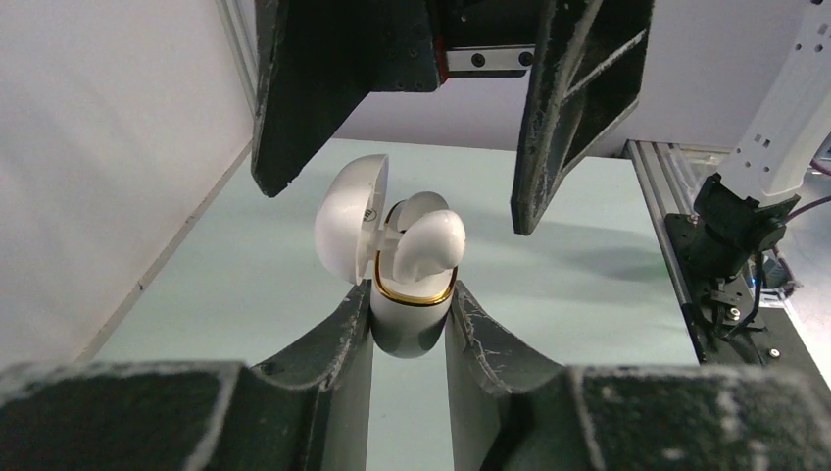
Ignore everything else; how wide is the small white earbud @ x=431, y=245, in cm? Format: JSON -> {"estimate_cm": 1.9}
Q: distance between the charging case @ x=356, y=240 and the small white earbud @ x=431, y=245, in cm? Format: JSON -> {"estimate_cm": 1.8}
